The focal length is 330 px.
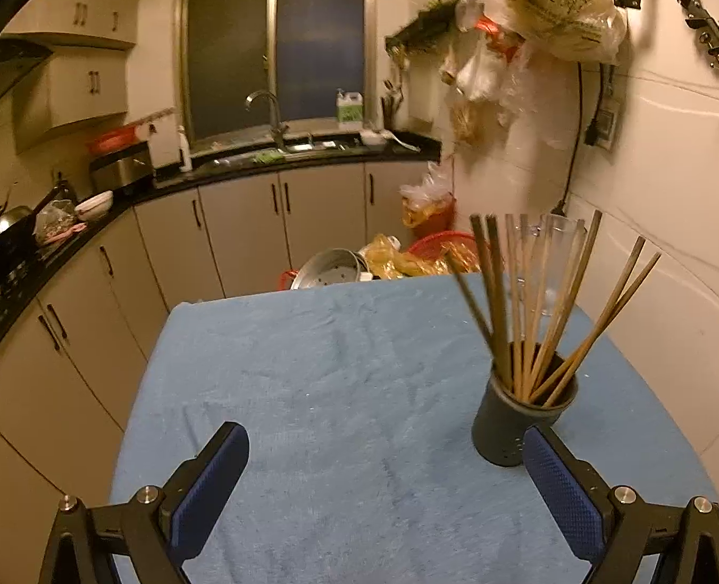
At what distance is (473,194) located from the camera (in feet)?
3.575

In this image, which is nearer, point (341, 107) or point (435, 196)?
point (435, 196)

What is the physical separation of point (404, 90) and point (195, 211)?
3.990 feet

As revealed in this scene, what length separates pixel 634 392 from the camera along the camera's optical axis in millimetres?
311

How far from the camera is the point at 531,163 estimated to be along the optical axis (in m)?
0.720

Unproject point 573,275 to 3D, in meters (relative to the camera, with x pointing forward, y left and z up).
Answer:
(0.240, -0.184, 0.020)

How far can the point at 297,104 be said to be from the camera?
166.6 cm

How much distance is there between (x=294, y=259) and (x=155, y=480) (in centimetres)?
132.1

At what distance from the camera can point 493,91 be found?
72.4cm

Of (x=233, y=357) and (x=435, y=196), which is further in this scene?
(x=435, y=196)

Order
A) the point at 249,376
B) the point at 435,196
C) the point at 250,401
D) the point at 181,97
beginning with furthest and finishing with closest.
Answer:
the point at 181,97
the point at 435,196
the point at 249,376
the point at 250,401

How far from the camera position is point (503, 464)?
0.840 ft

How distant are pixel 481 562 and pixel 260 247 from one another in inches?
57.24

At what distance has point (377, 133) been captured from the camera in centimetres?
135.7

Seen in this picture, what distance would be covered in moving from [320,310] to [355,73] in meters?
1.738

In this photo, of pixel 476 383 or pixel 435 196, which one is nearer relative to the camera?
pixel 476 383

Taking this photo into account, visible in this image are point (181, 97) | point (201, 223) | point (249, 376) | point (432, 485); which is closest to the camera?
point (432, 485)

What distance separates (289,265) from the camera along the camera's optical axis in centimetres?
153.5

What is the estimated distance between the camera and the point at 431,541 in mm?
204

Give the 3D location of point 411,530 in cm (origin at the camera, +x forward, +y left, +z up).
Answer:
(21.4, -4.1, -19.5)

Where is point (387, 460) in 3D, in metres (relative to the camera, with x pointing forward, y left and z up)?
(0.276, -0.025, -0.157)

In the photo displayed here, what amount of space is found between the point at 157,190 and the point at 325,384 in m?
1.360

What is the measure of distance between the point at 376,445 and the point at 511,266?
209 millimetres
